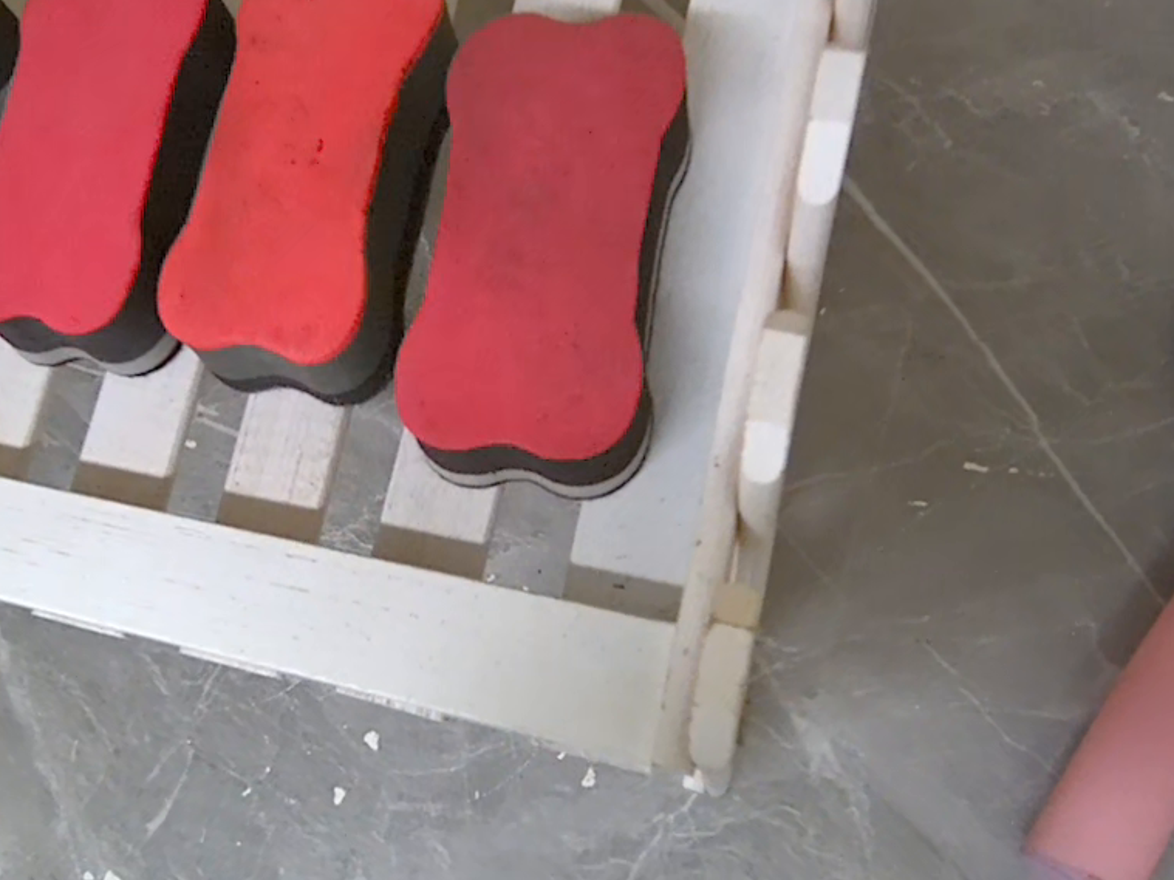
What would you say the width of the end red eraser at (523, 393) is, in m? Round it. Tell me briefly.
The breadth of the end red eraser at (523, 393) is about 0.03m.
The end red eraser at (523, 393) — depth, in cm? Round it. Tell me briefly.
From the lens, the end red eraser at (523, 393) is about 16cm away.
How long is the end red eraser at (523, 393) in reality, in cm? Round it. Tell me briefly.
The longest visible dimension of the end red eraser at (523, 393) is 7cm.
